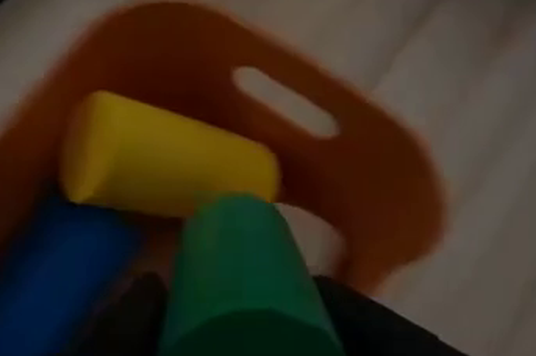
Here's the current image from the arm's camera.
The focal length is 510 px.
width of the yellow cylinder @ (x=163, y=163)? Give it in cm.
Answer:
Width-wise, the yellow cylinder @ (x=163, y=163) comes in at 2.7 centimetres.
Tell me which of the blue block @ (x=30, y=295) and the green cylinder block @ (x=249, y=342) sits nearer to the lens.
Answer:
Between the blue block @ (x=30, y=295) and the green cylinder block @ (x=249, y=342), the lens is nearest to the green cylinder block.
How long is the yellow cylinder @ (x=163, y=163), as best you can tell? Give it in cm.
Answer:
Judging from the image, the yellow cylinder @ (x=163, y=163) is about 5.9 centimetres long.
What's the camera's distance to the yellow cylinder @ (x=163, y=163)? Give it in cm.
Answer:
Looking through the camera, the yellow cylinder @ (x=163, y=163) is about 12.6 centimetres away.
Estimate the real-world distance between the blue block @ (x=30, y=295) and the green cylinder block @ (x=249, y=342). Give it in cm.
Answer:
The straight-line distance between the blue block @ (x=30, y=295) and the green cylinder block @ (x=249, y=342) is 7.9 centimetres.
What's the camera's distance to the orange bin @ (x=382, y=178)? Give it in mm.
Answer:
The orange bin @ (x=382, y=178) lies at roughly 136 millimetres from the camera.
